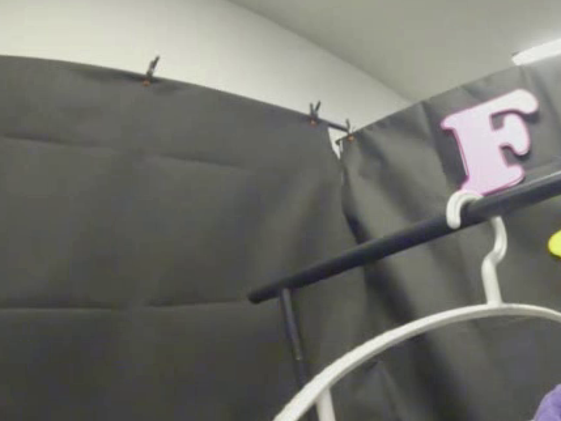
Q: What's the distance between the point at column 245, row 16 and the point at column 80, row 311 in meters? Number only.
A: 1.81
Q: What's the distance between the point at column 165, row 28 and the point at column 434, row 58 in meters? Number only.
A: 1.84
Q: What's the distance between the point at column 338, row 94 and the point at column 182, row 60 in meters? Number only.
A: 0.98
